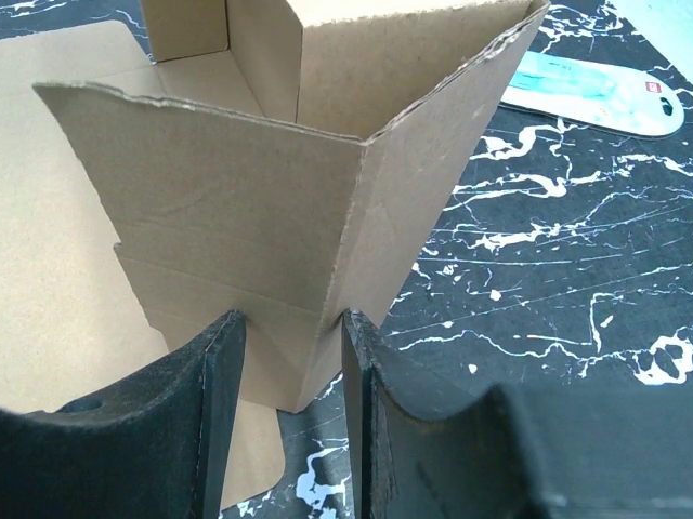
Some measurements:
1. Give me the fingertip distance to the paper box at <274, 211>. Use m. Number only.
0.053
